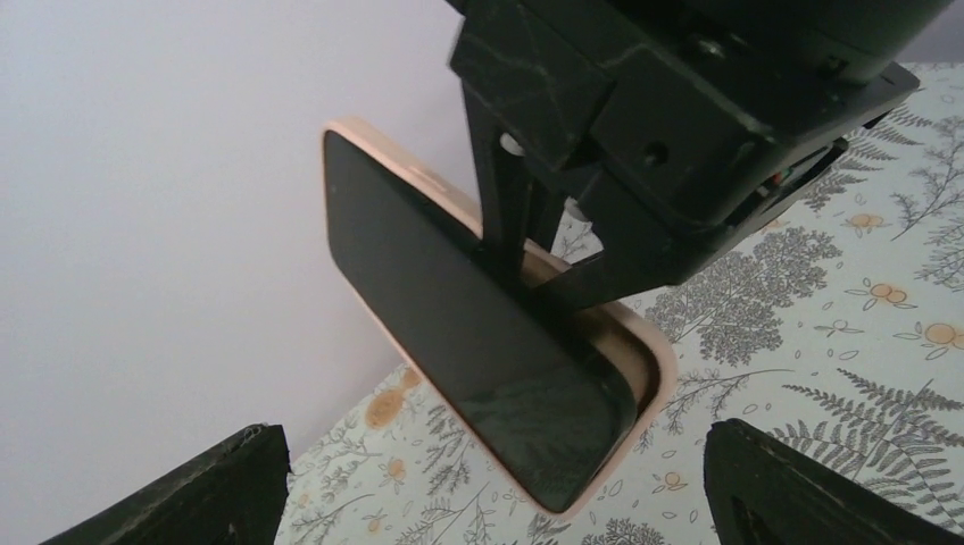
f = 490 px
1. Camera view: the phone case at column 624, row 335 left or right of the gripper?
right
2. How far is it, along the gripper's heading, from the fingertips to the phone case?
3.9cm
